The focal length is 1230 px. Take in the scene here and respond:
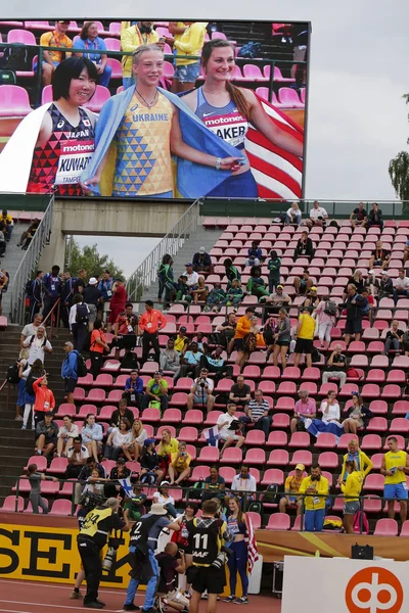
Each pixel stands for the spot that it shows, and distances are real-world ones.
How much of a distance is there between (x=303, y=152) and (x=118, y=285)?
10418 millimetres

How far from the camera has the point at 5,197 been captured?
1435 inches

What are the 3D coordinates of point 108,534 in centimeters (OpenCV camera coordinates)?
(-126, 300, 1614)

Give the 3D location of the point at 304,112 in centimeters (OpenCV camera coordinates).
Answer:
(288, -559, 3541)

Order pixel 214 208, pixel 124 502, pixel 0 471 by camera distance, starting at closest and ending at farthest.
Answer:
pixel 124 502, pixel 0 471, pixel 214 208

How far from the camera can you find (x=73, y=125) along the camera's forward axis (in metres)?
36.1

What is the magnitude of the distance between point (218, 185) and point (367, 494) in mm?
16638

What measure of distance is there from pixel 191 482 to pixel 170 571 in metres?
5.58

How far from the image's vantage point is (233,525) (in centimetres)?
1767

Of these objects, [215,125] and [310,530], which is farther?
[215,125]

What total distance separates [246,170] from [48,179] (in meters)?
5.84

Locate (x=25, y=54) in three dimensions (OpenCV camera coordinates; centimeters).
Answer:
(-536, -753, 3666)

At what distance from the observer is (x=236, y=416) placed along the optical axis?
22.8m

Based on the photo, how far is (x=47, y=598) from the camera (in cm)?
1677

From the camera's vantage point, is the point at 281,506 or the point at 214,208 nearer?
the point at 281,506

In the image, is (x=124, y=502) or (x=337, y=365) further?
(x=337, y=365)

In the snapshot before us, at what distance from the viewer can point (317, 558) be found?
1277 cm

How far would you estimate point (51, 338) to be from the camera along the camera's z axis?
27203 mm

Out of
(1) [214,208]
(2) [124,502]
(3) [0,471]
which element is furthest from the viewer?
(1) [214,208]

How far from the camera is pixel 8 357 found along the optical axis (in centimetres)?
2653

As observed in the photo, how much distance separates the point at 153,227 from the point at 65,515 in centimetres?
1795

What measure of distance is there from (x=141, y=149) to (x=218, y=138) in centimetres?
224

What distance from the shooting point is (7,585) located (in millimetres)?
17922
